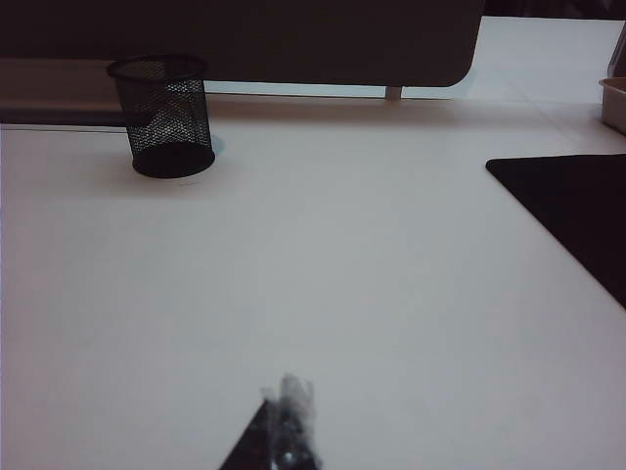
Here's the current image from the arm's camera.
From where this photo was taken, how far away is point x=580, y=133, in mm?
About 565 mm from the camera.
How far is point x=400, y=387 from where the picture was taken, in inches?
It's 9.9 in away.
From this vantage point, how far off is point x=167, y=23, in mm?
Point x=167, y=23 sits about 596 mm away.
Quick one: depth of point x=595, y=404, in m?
Somewhere near 0.244 m.
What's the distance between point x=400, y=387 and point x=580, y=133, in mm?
Straight line: 474 mm.
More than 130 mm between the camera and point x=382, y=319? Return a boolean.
true
